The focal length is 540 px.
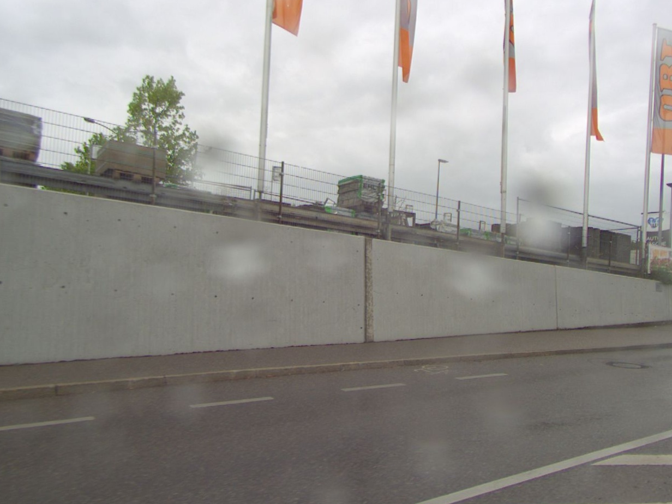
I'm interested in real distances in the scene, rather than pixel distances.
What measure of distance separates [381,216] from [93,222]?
21.5ft

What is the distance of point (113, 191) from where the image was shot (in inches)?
367

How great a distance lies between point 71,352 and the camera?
7.81 meters

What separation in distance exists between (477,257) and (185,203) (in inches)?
290

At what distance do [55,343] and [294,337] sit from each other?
4.12 meters

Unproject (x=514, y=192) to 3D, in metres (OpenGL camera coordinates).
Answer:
(5.09, 1.61, -15.64)

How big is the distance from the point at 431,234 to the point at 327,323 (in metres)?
4.24

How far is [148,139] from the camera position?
9.12 meters

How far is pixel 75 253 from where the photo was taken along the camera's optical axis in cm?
804

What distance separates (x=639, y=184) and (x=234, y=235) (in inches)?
631

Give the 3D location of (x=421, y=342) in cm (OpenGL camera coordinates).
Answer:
(172, -176, -1080)

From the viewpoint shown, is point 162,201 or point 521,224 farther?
point 521,224

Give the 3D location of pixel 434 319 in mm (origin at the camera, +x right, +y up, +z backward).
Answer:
(2269, -1506, -12402)

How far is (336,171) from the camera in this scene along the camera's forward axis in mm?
11371

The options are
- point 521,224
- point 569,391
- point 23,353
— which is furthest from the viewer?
point 521,224

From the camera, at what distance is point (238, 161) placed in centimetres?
1009

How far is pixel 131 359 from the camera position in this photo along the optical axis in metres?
8.29

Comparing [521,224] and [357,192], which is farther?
[521,224]

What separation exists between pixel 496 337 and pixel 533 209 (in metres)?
6.11

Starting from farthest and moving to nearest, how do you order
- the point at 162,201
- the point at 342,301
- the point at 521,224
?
the point at 521,224, the point at 342,301, the point at 162,201

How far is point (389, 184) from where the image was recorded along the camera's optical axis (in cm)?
1257

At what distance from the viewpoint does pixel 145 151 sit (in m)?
9.63

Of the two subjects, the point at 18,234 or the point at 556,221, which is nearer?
the point at 18,234
